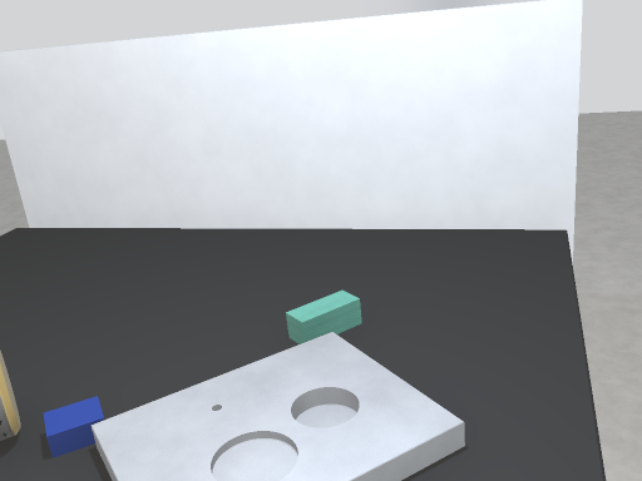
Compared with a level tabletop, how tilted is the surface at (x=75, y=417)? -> Approximately 0°
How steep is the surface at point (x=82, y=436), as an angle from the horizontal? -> Approximately 90°
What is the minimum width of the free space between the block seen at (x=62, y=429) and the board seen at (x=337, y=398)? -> Approximately 0.5cm
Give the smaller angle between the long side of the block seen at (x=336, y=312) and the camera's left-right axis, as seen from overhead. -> Approximately 35°
